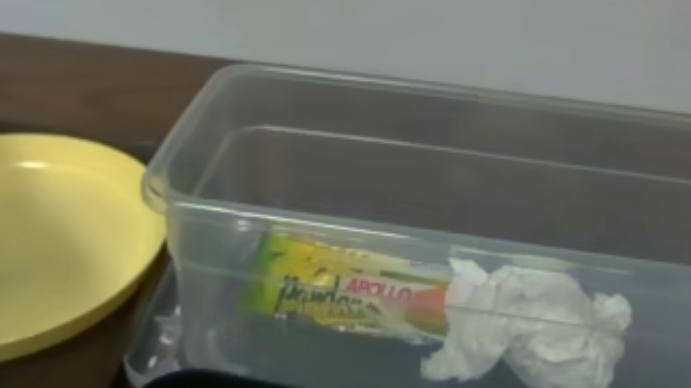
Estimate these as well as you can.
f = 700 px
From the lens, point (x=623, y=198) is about 14 inches away.
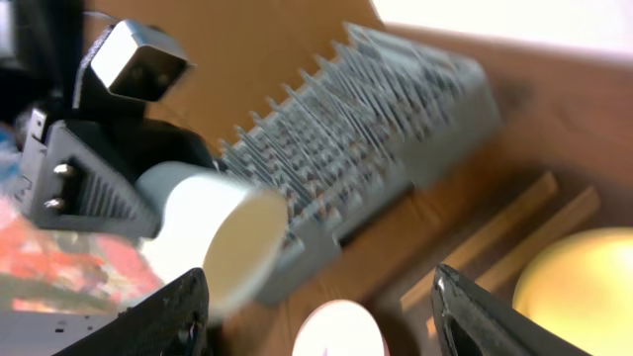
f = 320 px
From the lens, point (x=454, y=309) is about 3 inches away.
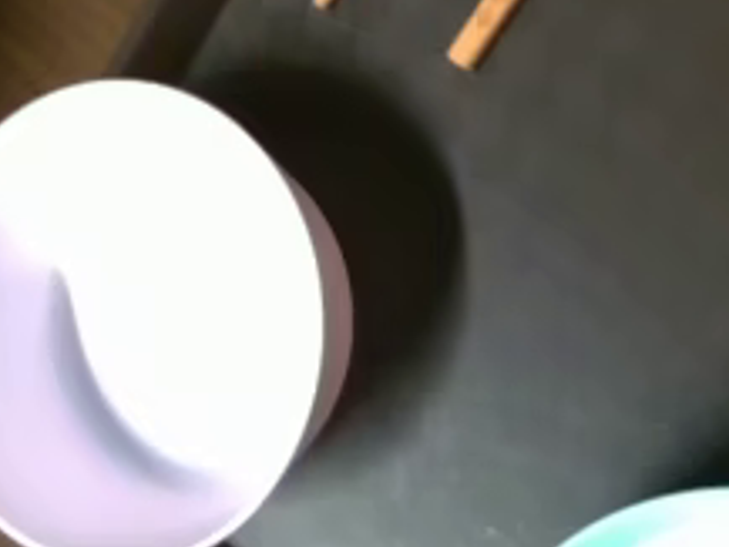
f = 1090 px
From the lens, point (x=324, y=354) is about 10 inches away.
